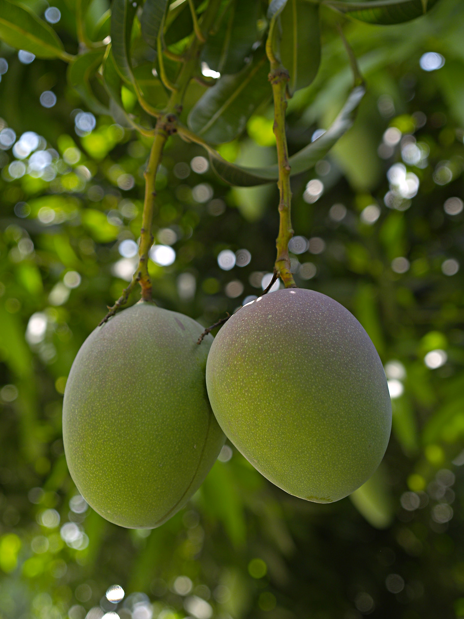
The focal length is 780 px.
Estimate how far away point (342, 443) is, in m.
0.341
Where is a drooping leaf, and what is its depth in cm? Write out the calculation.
Location: (295, 160)
Endpoints: (222, 179), (364, 93)
Size in pixels = √((364 - 222)² + (179 - 93)²) = 166 px
Real size ≈ 9.4 cm
Depth = focal length × real size / size in pixels = 780 × 9.4 / 166 = 44.2 cm
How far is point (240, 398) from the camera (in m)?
0.346
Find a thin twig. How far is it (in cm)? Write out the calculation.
Location: (283, 158)
Endpoints: (273, 17), (286, 286)
Size in pixels = √((286 - 273)² + (286 - 17)²) = 269 px
Real size ≈ 13.0 cm
Depth = focal length × real size / size in pixels = 780 × 13.0 / 269 = 37.7 cm
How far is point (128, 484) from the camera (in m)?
0.372
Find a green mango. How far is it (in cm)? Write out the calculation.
Location: (139, 416)
Endpoints: (133, 528), (147, 303)
Size in pixels = √((147 - 133)² + (528 - 303)²) = 225 px
Real size ≈ 10.9 cm
Depth = focal length × real size / size in pixels = 780 × 10.9 / 225 = 37.8 cm
